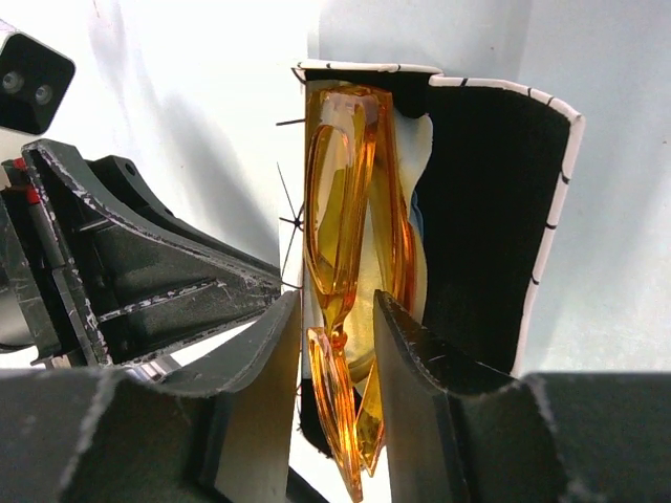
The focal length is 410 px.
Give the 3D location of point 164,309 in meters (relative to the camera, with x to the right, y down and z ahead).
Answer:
(-0.079, 0.025, 0.182)

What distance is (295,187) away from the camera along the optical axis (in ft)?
0.464

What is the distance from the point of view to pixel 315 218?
0.142m

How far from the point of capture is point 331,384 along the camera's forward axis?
5.99 inches

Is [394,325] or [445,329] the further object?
[445,329]

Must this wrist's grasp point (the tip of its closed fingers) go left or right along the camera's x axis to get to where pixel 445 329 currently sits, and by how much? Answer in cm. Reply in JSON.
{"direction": "right", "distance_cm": 3.7}

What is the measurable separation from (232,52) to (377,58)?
0.085 m

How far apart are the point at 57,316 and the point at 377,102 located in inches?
6.03

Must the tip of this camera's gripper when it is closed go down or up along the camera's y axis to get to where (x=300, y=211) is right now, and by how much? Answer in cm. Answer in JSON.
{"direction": "up", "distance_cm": 3.2}

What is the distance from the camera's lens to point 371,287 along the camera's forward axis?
0.146 m

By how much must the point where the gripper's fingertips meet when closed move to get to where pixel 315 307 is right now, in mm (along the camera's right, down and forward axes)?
(-8, 3, 4)

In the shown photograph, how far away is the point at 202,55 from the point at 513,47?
0.156m

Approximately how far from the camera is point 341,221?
135 mm

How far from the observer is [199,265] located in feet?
0.593

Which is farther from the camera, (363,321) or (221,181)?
(221,181)

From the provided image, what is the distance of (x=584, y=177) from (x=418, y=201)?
0.048m

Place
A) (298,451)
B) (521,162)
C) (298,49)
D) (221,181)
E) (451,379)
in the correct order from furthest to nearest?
(298,451)
(221,181)
(298,49)
(521,162)
(451,379)

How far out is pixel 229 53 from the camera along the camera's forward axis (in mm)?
189

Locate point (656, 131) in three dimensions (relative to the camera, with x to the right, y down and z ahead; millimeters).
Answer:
(72, -28, 92)

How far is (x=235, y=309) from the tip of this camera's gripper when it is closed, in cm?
5.8

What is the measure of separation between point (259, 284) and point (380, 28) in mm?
113

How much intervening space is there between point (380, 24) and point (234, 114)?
0.319ft

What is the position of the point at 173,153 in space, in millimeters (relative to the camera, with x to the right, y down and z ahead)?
(-108, -65, 263)

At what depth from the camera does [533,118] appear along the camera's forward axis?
9.5cm

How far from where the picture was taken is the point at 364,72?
120 millimetres

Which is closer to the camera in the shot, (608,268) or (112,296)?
(608,268)

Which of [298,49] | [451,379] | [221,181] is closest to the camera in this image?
[451,379]
